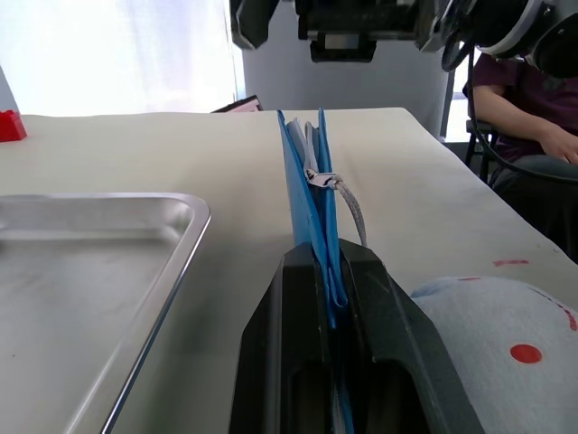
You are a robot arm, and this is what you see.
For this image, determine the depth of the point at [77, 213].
26.4 cm

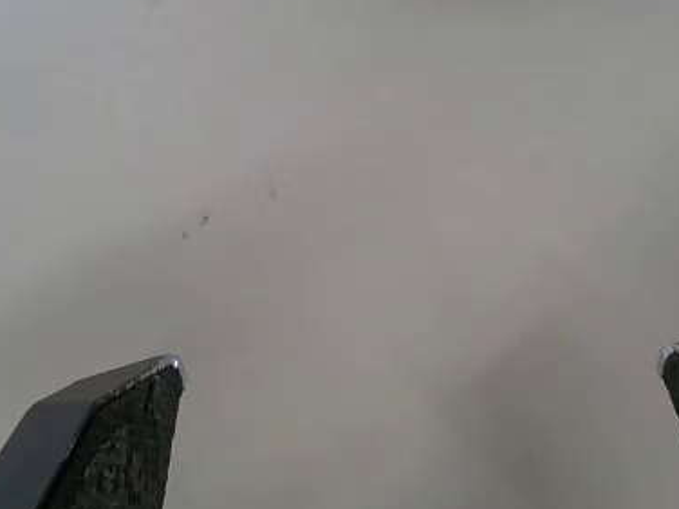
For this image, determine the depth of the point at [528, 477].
12.9 cm

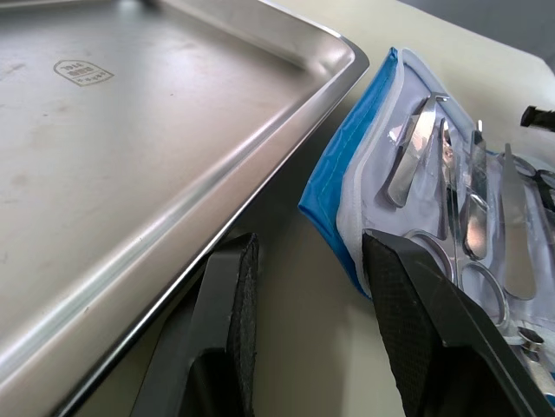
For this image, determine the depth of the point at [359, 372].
9.8 cm

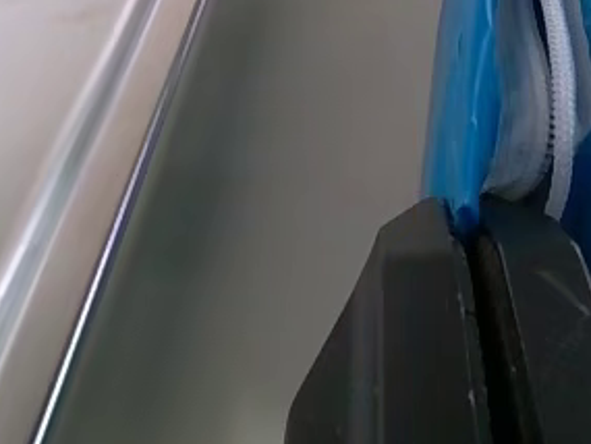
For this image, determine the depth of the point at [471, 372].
6.3 cm

